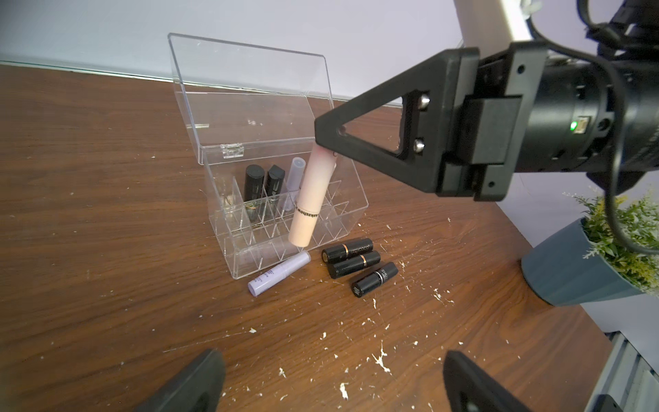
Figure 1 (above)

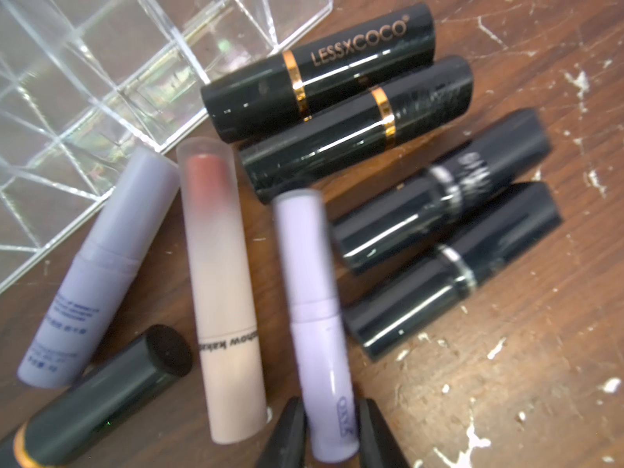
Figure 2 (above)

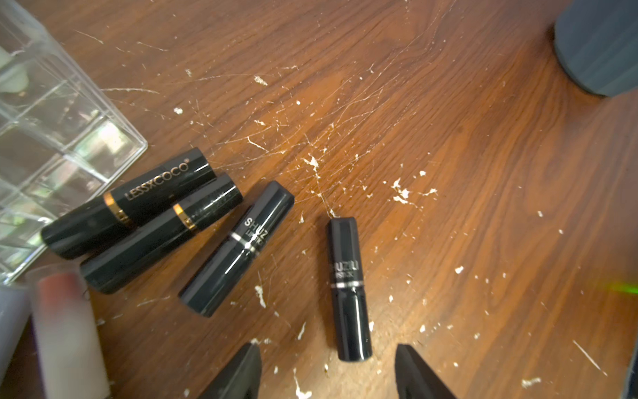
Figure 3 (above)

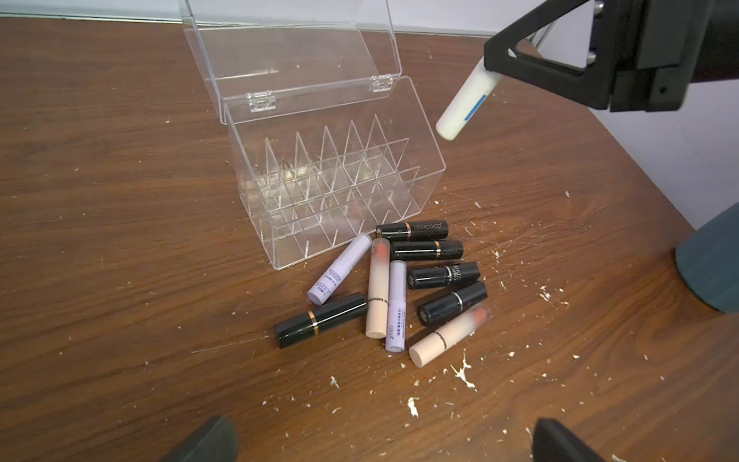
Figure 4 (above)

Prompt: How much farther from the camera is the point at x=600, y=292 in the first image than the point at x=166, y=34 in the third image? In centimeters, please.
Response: 20.3 cm.

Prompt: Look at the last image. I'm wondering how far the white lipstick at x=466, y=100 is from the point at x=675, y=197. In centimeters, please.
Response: Around 57.1 cm.

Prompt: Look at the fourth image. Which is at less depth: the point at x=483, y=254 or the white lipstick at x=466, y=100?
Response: The white lipstick at x=466, y=100.

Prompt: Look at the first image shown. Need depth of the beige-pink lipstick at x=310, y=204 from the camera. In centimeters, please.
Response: Around 17.1 cm.

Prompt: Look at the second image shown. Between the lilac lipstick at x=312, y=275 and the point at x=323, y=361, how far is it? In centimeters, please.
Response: Around 2.5 cm.

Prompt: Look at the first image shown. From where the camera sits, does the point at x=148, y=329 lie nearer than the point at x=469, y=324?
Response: Yes.

